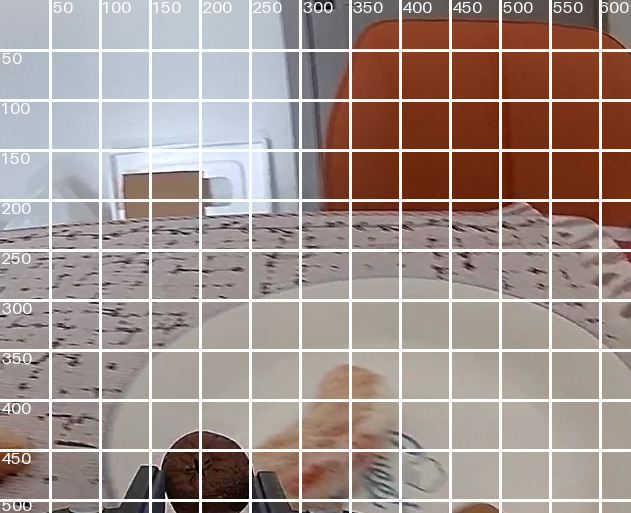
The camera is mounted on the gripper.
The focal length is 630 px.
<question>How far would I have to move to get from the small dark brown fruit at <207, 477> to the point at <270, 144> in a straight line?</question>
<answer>~163 centimetres</answer>
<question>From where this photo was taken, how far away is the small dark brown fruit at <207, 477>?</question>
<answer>~12 centimetres</answer>
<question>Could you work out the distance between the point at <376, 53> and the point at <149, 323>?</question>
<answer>~49 centimetres</answer>
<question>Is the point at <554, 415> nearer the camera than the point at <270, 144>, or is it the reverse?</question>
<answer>the point at <554, 415></answer>
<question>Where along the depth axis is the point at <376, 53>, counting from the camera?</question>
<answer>~72 centimetres</answer>
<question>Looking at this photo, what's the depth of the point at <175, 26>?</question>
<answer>~161 centimetres</answer>
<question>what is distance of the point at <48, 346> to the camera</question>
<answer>~33 centimetres</answer>
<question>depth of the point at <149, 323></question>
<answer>~35 centimetres</answer>
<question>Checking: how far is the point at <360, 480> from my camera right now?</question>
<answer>~22 centimetres</answer>
